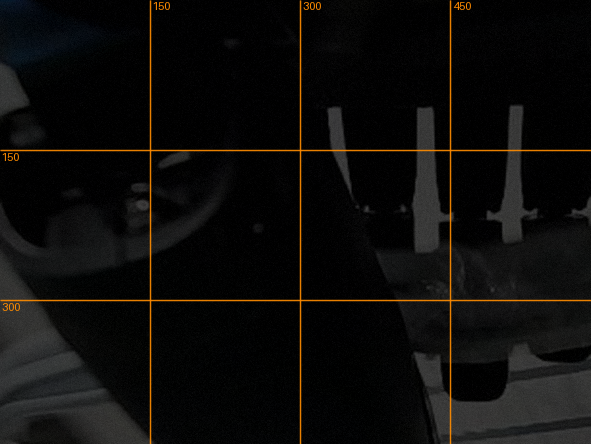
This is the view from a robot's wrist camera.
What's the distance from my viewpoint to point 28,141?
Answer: about 6.1 centimeters
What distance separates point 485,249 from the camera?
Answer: about 9.5 centimeters
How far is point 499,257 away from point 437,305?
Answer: about 1.3 centimeters
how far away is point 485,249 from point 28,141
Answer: about 6.6 centimeters
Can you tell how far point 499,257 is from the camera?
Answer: about 9.4 centimeters
